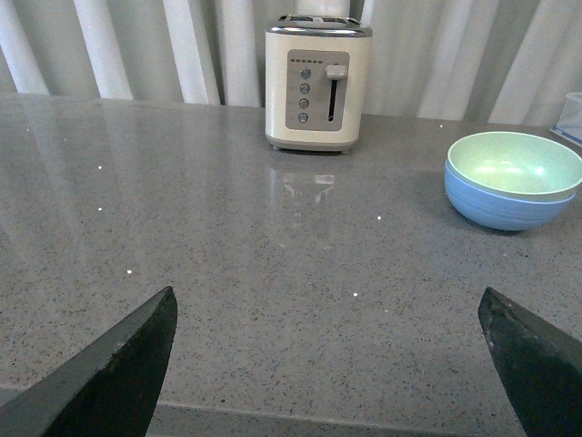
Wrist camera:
From this vantage point, how far off is the surface at 140,400? Use mm. Number only.
81
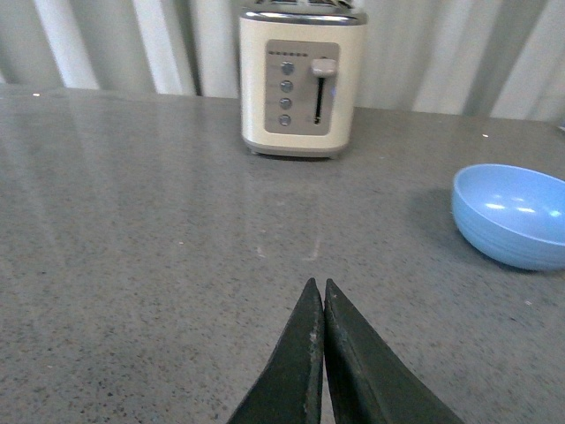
From this vantage point, how far off is the surface at 293,170? Use mm. Number only.
474
